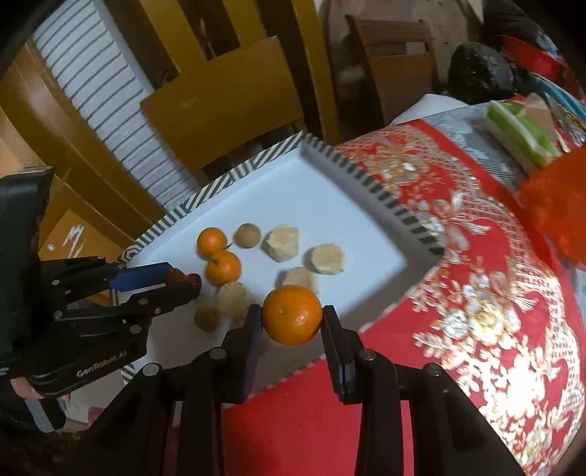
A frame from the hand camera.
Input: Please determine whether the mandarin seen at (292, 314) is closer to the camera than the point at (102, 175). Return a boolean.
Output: True
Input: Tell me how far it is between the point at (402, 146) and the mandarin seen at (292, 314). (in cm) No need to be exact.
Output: It's about 29 cm.
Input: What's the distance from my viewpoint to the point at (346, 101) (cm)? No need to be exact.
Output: Depth: 66 cm.
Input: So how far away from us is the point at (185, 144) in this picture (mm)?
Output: The point at (185, 144) sits about 506 mm away.
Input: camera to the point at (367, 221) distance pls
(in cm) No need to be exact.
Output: That's 22 cm.
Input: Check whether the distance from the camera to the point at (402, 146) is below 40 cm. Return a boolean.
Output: True
